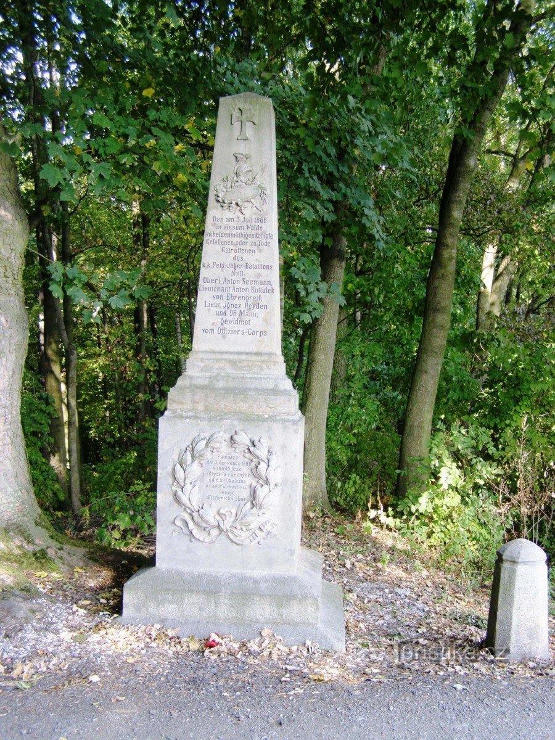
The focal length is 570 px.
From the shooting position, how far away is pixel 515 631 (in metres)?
3.93

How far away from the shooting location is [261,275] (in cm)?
439

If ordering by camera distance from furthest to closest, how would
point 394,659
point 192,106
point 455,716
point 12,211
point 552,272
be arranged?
point 552,272 → point 192,106 → point 12,211 → point 394,659 → point 455,716

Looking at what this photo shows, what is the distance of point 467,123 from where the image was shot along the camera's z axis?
727cm

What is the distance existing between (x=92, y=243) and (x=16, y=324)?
7.96 m

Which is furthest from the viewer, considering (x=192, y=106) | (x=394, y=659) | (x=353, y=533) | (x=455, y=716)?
(x=353, y=533)

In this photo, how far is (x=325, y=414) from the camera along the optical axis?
26.4 ft

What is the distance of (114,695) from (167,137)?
15.7 feet

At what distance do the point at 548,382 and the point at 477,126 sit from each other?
3.76m

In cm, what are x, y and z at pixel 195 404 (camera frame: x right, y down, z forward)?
(-60, 26, 423)

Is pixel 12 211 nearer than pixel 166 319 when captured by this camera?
Yes

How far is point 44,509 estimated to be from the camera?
949 centimetres

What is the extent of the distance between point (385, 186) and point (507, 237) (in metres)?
2.58

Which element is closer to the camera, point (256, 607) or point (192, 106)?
point (256, 607)

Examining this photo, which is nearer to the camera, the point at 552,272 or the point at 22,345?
the point at 22,345

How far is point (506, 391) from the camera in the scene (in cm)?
891

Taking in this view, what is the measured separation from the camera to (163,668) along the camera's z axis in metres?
3.60

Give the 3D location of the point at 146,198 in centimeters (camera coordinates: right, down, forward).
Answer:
(-167, -219, 732)

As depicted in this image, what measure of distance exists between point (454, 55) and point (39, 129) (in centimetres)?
398

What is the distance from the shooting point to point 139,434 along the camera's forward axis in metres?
11.9

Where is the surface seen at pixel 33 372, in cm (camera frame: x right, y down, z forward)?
(-493, 6, 1161)

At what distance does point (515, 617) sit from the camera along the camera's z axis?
3916mm

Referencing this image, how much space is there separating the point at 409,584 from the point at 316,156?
4.89 m
